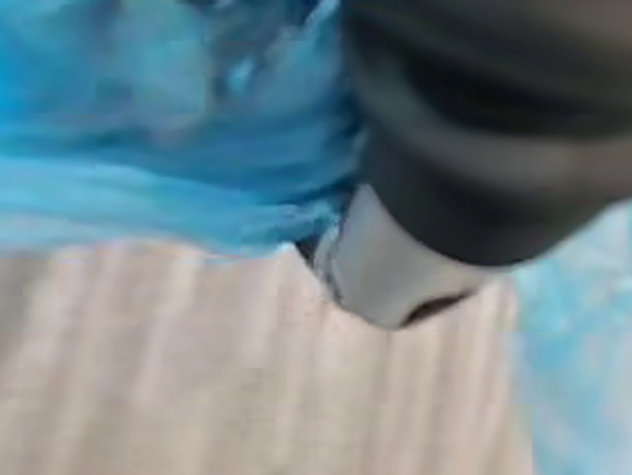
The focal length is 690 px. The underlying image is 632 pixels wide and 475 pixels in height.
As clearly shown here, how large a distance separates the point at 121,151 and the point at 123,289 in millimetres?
596

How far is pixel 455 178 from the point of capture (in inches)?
2.64

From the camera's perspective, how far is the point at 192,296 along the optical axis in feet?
2.384

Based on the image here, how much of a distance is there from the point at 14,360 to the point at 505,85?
2.014 ft

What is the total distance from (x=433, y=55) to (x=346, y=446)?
866 mm

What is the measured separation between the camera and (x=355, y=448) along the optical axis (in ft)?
2.921

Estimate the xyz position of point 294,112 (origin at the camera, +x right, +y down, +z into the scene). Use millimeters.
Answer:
(-3, -17, 94)

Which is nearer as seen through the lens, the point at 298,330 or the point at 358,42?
the point at 358,42

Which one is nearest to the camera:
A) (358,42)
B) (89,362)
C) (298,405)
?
(358,42)

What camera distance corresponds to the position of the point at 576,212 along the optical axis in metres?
0.070

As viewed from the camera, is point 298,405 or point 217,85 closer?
point 217,85

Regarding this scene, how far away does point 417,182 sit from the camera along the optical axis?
7.1cm

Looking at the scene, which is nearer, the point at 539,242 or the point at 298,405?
the point at 539,242

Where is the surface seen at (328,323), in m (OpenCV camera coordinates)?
(0.015, 0.109, 0.868)

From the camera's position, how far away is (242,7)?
0.274ft

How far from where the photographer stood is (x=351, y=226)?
91mm

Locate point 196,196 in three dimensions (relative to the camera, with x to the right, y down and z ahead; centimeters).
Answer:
(-1.9, -0.6, 10.6)

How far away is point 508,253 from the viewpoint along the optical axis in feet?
0.252

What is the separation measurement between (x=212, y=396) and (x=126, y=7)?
692 mm

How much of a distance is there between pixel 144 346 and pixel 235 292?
129 mm

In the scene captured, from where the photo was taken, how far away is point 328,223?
0.108m

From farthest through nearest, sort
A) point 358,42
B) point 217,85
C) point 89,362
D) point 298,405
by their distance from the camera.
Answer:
point 298,405 > point 89,362 > point 217,85 > point 358,42

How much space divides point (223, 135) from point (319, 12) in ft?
0.075
